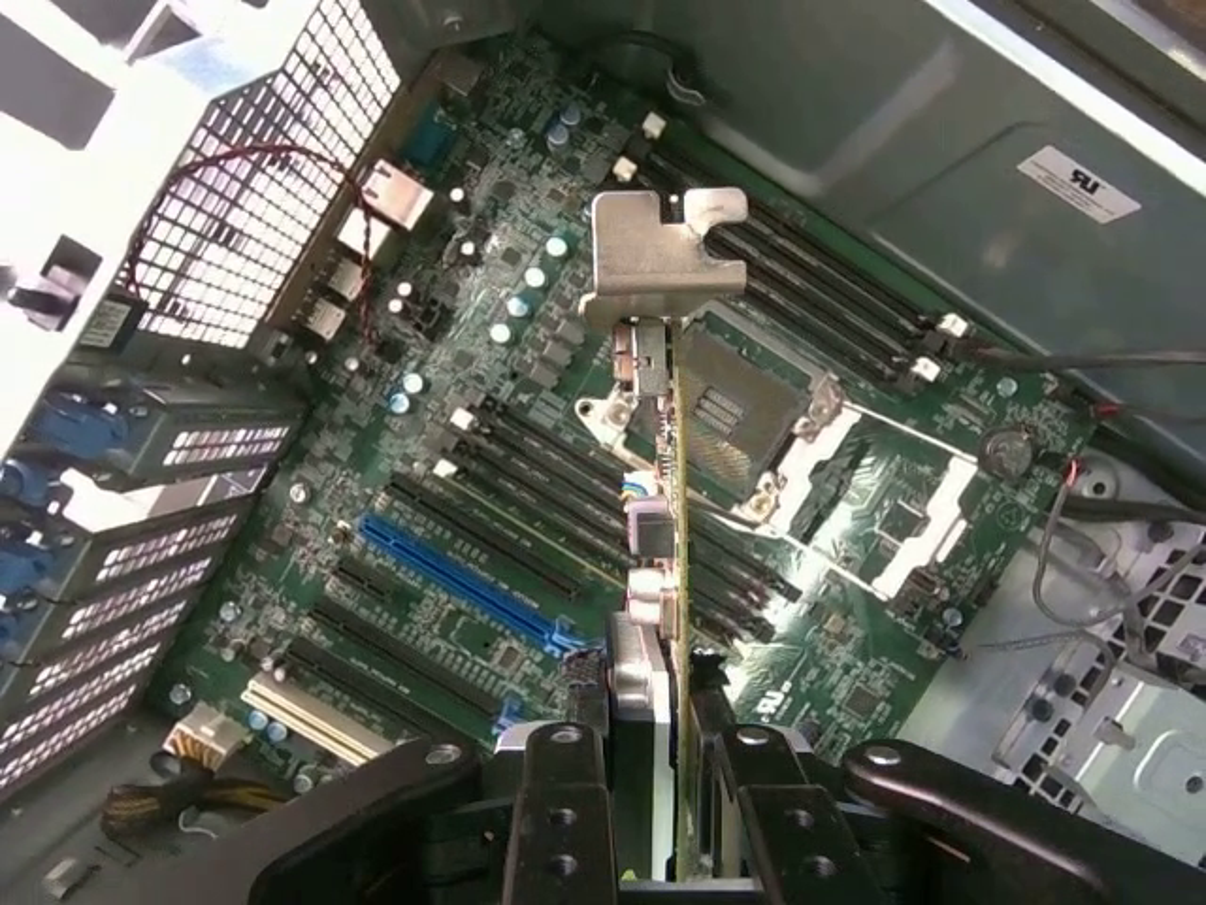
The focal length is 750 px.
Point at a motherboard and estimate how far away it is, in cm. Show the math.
Location: (434, 551)
Edge pixels: (312, 350), (915, 704)
Span in pixels = sqrt((915 - 312)^2 + (704 - 350)^2) = 699 px
Actual span: about 29.5 cm
Depth = focal length * actual span / span in pixels = 750 * 29.5 / 699 = 31.7 cm
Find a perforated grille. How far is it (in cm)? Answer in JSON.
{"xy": [228, 230], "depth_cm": 21.6}
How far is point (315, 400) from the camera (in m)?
0.30
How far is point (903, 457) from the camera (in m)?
0.31
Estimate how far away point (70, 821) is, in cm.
24.8
